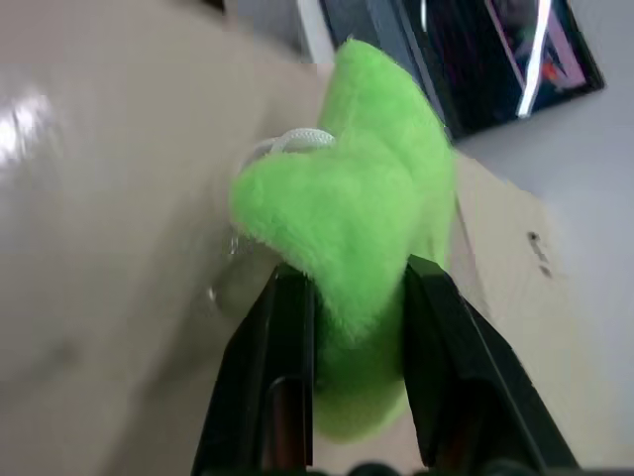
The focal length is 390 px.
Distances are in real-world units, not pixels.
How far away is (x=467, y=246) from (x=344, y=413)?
267 mm

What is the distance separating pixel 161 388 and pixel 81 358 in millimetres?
22

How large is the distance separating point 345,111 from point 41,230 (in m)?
0.087

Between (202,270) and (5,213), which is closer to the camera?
(5,213)

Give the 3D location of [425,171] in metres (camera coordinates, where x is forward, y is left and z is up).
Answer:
(0.107, -0.029, 0.018)

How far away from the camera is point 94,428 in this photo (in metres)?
0.094

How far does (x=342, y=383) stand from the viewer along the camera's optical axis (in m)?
0.080

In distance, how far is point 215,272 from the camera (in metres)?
0.135

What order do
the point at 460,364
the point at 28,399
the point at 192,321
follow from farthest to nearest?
the point at 192,321, the point at 28,399, the point at 460,364

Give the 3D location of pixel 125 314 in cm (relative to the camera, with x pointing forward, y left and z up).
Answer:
(10.8, 5.4, -2.2)

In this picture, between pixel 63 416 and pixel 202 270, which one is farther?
pixel 202 270

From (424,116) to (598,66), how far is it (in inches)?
22.89

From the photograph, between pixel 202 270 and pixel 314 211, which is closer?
pixel 314 211

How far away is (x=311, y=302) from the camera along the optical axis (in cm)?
7.2

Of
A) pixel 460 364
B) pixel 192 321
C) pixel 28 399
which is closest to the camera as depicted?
pixel 460 364

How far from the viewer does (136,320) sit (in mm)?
110

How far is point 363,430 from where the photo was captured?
8.6cm

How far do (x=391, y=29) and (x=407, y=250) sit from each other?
2.130 feet

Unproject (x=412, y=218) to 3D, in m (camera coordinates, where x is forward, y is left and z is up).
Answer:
(0.090, -0.022, 0.004)

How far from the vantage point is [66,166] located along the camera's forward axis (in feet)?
0.358

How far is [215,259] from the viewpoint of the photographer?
5.37 inches

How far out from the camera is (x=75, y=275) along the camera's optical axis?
10.3 centimetres
